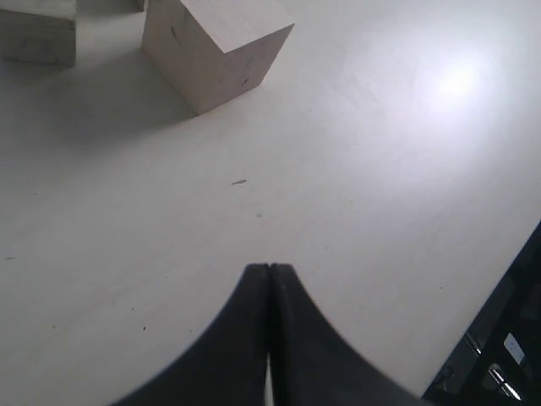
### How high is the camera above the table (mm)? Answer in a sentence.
It's 292 mm up.

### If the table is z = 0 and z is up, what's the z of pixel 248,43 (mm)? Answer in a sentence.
It's 78 mm up.

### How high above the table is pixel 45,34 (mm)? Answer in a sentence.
Its height is 29 mm.

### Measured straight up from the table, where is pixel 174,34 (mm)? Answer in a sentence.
Its height is 50 mm.

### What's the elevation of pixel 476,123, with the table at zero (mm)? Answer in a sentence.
Its height is 0 mm.

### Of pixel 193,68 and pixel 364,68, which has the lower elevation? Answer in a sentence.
It's pixel 364,68.

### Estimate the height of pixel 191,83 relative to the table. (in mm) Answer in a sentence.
It's 24 mm up.

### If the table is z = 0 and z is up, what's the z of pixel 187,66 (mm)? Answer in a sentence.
Its height is 35 mm.

